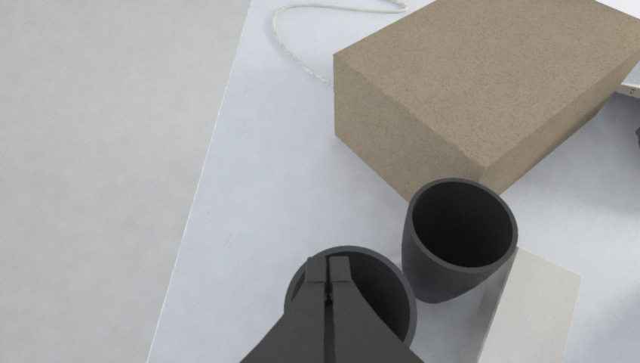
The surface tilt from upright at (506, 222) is 1 degree.
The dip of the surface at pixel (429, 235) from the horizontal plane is 81 degrees.
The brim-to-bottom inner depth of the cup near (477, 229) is 77 millimeters.
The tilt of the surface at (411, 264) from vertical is 4 degrees.
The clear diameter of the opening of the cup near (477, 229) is 49 millimeters.
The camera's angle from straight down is 35 degrees.
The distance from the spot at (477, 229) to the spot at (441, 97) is 83 millimeters.
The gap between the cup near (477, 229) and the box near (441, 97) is 7 millimeters.
